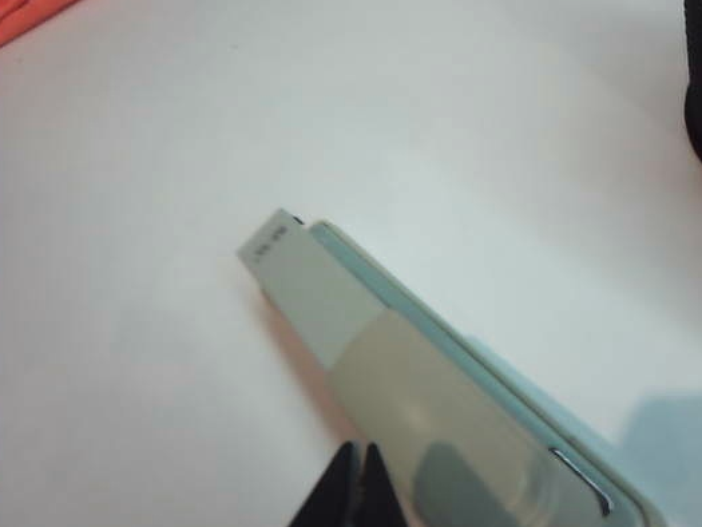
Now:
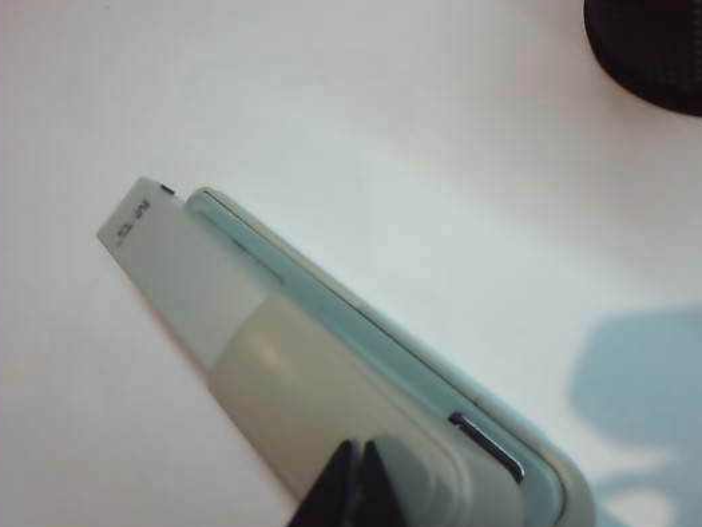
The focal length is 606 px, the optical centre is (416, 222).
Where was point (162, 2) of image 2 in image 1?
[284, 46]
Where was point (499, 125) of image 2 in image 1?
[596, 196]
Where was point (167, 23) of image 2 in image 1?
[288, 66]
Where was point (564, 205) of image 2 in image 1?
[655, 276]
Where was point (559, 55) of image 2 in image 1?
[657, 141]
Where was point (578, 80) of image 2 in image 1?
[674, 166]
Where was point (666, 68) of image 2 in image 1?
out of view
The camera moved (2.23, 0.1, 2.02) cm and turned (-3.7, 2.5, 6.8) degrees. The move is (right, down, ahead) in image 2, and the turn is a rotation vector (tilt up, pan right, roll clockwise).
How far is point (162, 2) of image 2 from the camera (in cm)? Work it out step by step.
Match in image 1: (284, 46)
Lens distortion: small
With the camera's turn undone = (284, 46) rotated by (3.7, -2.5, -6.8) degrees = (230, 20)
Shift in x = 230 - 162 = 68 px
Pixels from centre = 230 - 416 = -186 px
Depth = (focal length × move right - pixels from centre × move ahead) / shift = (606 × 2.23 - (-186) × 2.02) / 68 = (1351.38 - (-375.72)) / 68 = 1727.1 / 68 = 25.4 cm
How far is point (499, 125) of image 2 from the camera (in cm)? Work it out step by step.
Match in image 1: (596, 196)
Lens distortion: small
With the camera's turn undone = (596, 196) rotated by (3.7, -2.5, -6.8) degrees = (562, 138)
Shift in x = 562 - 499 = 63 px
Pixels from centre = 562 - 416 = 146 px
Depth = (focal length × move right - pixels from centre × move ahead) / shift = (606 × 2.23 - 146 × 2.02) / 63 = (1351.38 - 294.92) / 63 = 1056.46 / 63 = 16.8 cm
